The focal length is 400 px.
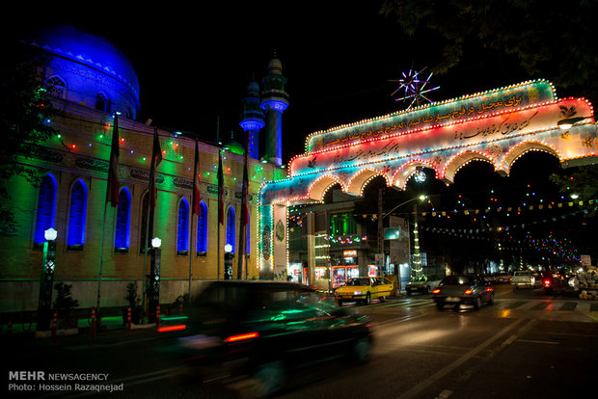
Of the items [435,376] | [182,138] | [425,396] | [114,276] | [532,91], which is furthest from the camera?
[182,138]

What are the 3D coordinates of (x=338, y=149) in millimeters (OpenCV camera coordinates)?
(2247, -2858, 23094)

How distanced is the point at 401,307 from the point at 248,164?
1370 centimetres

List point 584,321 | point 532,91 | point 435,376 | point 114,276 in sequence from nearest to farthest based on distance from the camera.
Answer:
point 435,376, point 584,321, point 532,91, point 114,276

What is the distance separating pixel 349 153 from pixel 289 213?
19.9 m

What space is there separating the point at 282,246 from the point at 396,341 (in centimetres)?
1712

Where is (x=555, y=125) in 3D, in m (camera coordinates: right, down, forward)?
(10.54, -3.04, 16.52)

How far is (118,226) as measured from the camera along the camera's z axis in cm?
2178

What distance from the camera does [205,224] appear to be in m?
25.4

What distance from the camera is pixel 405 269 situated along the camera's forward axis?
46.9m

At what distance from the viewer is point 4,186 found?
17.8 metres

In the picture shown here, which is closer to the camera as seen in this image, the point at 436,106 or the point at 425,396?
the point at 425,396

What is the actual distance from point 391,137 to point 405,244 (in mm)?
28475

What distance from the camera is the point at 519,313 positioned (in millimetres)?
16812

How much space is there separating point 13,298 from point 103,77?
15.7 m

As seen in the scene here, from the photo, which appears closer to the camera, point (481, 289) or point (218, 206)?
point (481, 289)

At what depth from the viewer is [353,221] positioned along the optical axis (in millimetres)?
42625

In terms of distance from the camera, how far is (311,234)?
1125 inches

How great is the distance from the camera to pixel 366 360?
8.12 meters

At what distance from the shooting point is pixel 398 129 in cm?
2103

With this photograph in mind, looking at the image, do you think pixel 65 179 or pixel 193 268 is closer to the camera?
pixel 65 179

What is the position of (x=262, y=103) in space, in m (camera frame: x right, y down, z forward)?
(-3.33, -8.82, 36.91)

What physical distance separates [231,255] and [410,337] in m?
14.8
